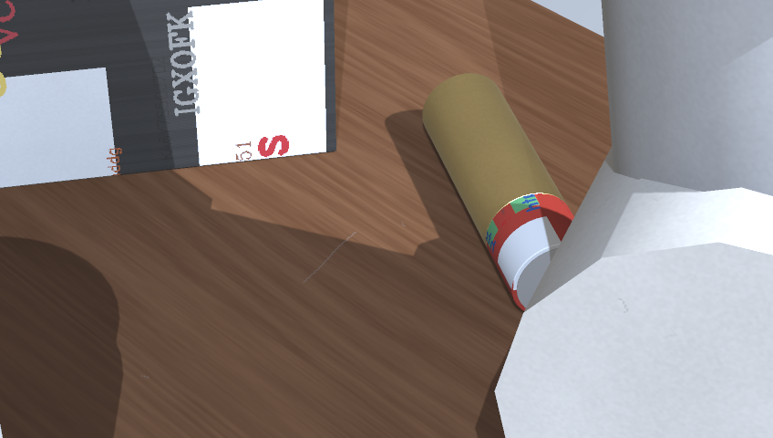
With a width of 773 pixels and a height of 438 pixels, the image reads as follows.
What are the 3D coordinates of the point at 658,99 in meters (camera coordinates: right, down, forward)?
(0.033, -0.015, 0.221)

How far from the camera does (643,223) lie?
222mm

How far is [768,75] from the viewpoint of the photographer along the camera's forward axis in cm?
20.8

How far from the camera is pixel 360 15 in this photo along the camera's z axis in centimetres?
50.8

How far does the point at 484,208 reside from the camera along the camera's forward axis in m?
0.414

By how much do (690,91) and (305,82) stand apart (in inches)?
9.20

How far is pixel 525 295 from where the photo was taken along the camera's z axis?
0.401 meters

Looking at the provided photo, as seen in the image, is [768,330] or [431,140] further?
[431,140]

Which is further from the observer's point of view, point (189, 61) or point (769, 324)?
point (189, 61)

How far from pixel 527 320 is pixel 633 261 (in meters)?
0.019

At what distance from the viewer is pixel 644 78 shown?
0.222 metres

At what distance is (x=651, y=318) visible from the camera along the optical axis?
222 millimetres

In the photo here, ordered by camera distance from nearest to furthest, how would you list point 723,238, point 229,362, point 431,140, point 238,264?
point 723,238 < point 229,362 < point 238,264 < point 431,140

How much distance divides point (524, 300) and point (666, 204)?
180 millimetres

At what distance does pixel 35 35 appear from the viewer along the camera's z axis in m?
0.419

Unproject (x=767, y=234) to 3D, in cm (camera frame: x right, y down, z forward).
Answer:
(4.5, 0.2, 21.2)
